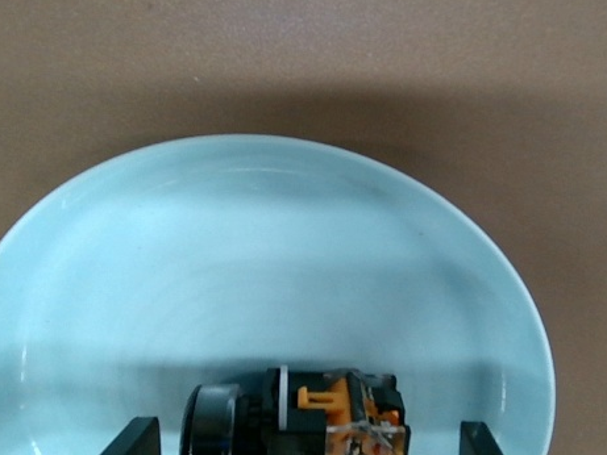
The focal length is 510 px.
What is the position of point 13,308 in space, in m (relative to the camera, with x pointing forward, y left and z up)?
(0.161, 0.088, -0.025)

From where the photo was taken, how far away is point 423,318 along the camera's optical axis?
0.532ft

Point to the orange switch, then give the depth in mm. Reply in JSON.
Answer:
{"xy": [292, 445], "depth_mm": 146}

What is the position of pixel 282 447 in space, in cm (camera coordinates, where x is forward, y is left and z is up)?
(14.6, 0.6, -6.4)

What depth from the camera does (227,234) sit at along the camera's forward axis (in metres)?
0.158

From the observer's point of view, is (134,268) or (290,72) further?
(134,268)

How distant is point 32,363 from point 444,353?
0.446ft

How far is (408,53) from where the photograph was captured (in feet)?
0.459

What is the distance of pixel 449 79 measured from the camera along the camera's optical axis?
14.1cm

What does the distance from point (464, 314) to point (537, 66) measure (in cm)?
7.7

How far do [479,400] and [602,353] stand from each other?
4.5 centimetres

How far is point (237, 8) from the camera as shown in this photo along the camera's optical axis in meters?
0.140

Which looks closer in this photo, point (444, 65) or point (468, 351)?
point (444, 65)

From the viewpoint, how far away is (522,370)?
154 mm

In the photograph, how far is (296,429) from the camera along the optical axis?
146 mm

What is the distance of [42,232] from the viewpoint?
148 mm

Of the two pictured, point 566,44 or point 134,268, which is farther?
point 134,268
